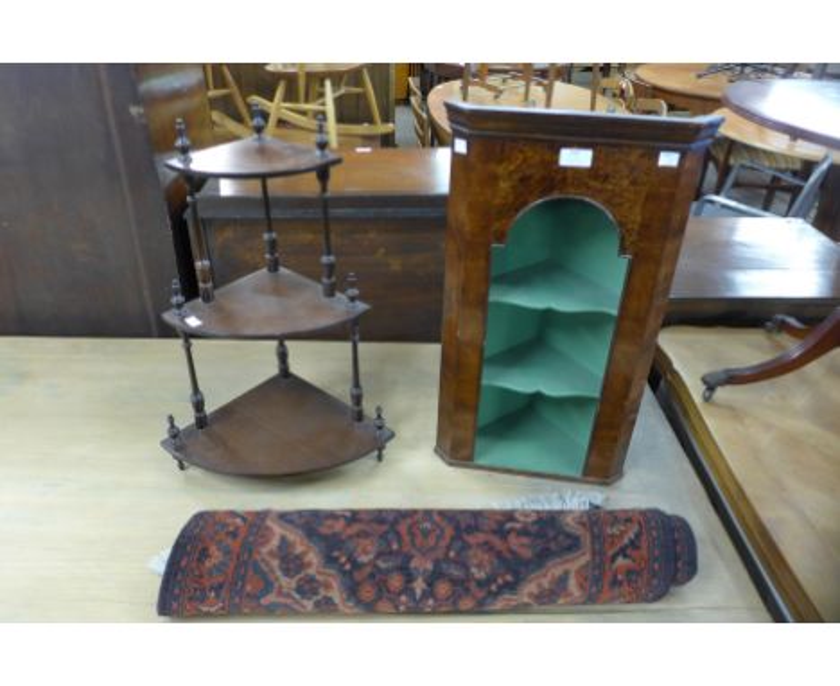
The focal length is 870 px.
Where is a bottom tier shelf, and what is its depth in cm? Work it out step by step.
Location: (279, 433)
Edge pixels: (162, 442), (390, 430)
Size in the image = √((390 − 162)² + (442 − 430)²) = 228 px
True size ≈ 45.7 cm
Depth = focal length × true size / size in the image = 870 × 45.7 / 228 = 174.4 cm
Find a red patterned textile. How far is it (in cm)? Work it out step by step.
Location: (422, 559)
Edge pixels: (164, 575), (691, 554)
Size in the image = √((691 − 164)² + (575 − 554)²) = 527 px
True size ≈ 92.3 cm
Depth = focal length × true size / size in the image = 870 × 92.3 / 527 = 152.4 cm
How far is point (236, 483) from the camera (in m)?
1.707
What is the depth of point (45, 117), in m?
1.845
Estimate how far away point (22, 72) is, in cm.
180.0
